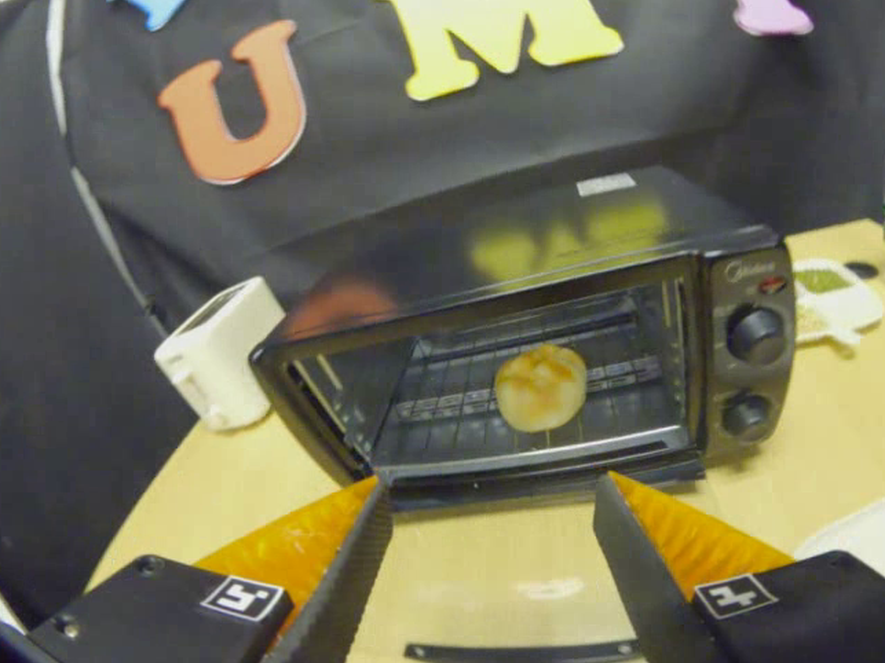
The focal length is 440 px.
**How broad is the round golden bun, in centimetres? Leave out the unit.**
7.4

**From the camera, how far is the small dish, in centimetres? Leave out the unit.**
39.3

**How far are the black electric oven at (754, 285) and the round golden bun at (540, 387) from each other, in centimetres? Leave out the unit.**
18.3

**Identify the one closer to the camera: the round golden bun or the black electric oven.**
black electric oven

